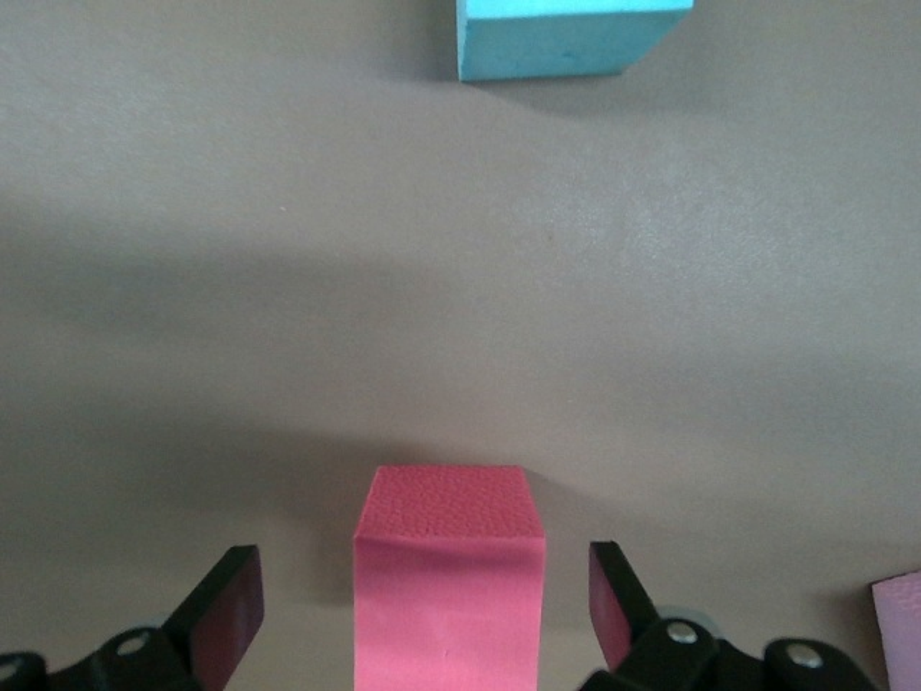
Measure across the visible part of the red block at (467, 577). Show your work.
Actual size ≈ 5.7 cm
Opposite edges: (354, 577), (544, 577)
Size in the image = 544 − 354 = 190 px
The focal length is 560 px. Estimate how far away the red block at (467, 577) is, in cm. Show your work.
Depth = focal length × actual size ÷ size in the image = 560 × 5.7 ÷ 190 = 16.8 cm
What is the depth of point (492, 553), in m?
0.165
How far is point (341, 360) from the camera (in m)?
0.218
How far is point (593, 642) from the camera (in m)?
0.241
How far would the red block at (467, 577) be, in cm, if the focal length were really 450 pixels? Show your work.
Depth = focal length × actual size ÷ size in the image = 450 × 5.7 ÷ 190 = 13.5 cm
